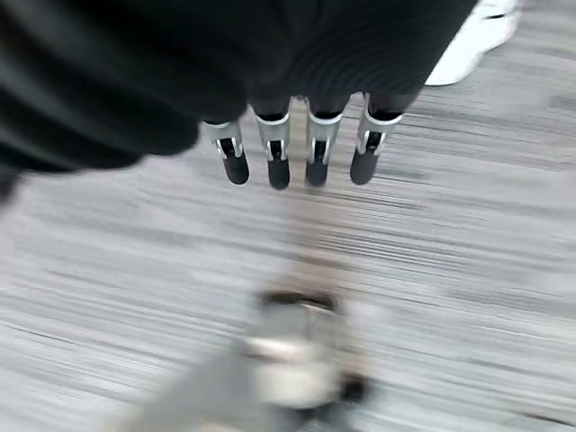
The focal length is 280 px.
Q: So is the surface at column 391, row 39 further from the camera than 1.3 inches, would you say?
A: yep
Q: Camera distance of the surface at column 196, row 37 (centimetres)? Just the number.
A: 5.5
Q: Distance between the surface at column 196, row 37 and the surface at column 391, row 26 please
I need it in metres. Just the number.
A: 0.043
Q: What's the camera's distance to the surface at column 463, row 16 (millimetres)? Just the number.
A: 66
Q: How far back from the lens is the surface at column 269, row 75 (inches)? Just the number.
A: 2.8
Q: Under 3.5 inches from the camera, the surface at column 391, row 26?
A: yep
